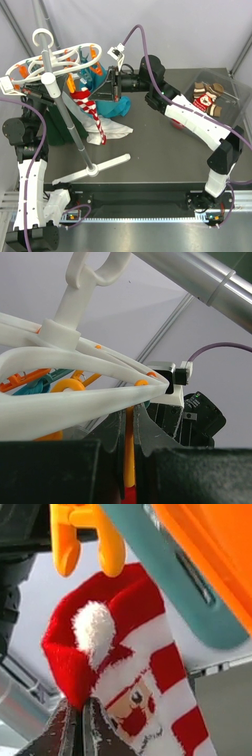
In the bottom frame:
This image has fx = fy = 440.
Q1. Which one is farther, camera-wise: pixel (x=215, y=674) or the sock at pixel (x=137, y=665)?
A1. pixel (x=215, y=674)

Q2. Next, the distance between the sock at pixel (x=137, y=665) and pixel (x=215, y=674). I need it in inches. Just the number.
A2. 22.3

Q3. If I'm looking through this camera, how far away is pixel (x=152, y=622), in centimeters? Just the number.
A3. 17.1

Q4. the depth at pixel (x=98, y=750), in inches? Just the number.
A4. 3.7

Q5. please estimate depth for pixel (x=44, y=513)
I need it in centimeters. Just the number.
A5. 18.0

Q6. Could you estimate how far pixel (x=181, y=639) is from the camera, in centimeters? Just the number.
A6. 76.6

